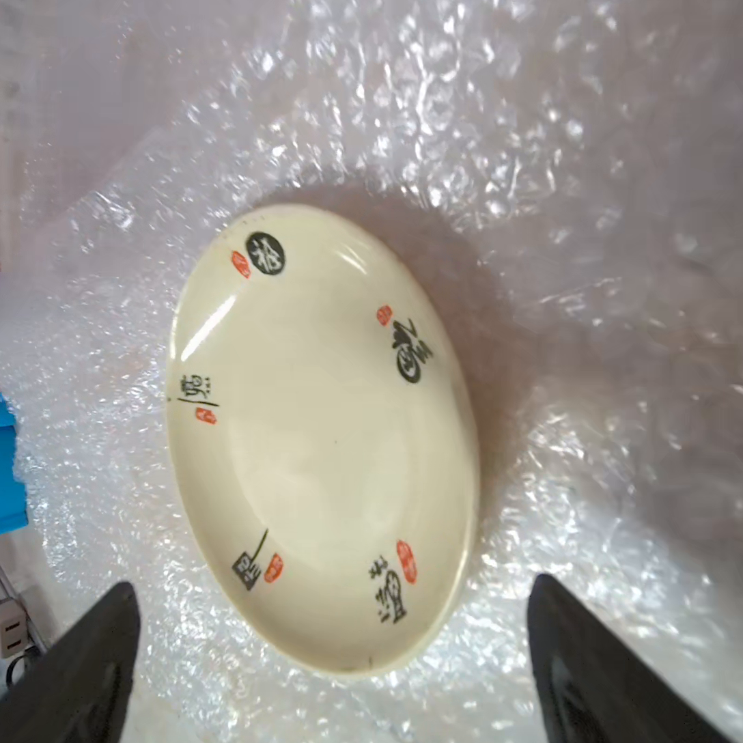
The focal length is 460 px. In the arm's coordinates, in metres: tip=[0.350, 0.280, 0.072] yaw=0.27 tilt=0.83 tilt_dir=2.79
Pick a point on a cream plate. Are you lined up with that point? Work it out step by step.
Cream plate: pixel (321, 420)
Where the gripper would land if it went straight down: (441, 537)
Error right in the image ≈ -0.052 m
Error up in the image ≈ 0.026 m
Image right, in the arm's axes = (cos(yaw), sin(yaw)) = (cos(0.27), sin(0.27)) = (0.964, 0.267)
Image up, in the arm's axes = (-sin(yaw), cos(yaw)) = (-0.267, 0.964)
Move = error right × image right + error up × image up = -0.052 × (0.964, 0.267) + 0.026 × (-0.267, 0.964) = (-0.057, 0.011) m
New position = tip + move = (0.350, 0.280) + (-0.057, 0.011) = (0.293, 0.291) m
Distance to move = √((-0.057)² + 0.011²) = 0.058 m
Lined up (within 0.02 m)? 0.058 ≥ 0.02, so no
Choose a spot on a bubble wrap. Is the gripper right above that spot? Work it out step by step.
Bubble wrap: pixel (653, 152)
Where the gripper would land if it went straight down: (441, 537)
Error right in the image ≈ 0.048 m
Error up in the image ≈ 0.091 m
Image right, in the arm's axes = (cos(yaw), sin(yaw)) = (cos(0.27), sin(0.27)) = (0.964, 0.267)
Image up, in the arm's axes = (-sin(yaw), cos(yaw)) = (-0.267, 0.964)
Move = error right × image right + error up × image up = 0.048 × (0.964, 0.267) + 0.091 × (-0.267, 0.964) = (0.022, 0.101) m
New position = tip + move = (0.350, 0.280) + (0.022, 0.101) = (0.372, 0.381) m
Distance to move = √(0.022² + 0.101²) = 0.103 m
Lined up (within 0.02 m)? 0.103 ≥ 0.02, so no
